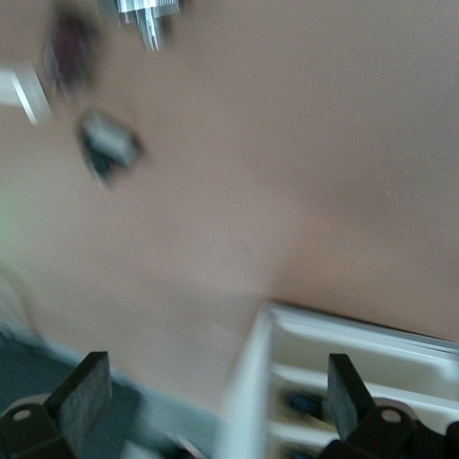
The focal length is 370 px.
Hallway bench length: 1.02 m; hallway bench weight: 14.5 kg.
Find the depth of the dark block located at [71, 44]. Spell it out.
Two hundred eighty millimetres.
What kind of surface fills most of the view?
A plain, pinkish-beige surface
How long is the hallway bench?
The hallway bench is 1.02 m long.
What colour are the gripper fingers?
The gripper fingers are black.
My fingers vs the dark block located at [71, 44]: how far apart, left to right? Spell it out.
Left by one hundred twenty millimetres.
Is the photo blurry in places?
Yes, in places.
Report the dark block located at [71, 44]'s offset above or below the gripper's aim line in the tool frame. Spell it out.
Up by one hundred ninety-six millimetres.
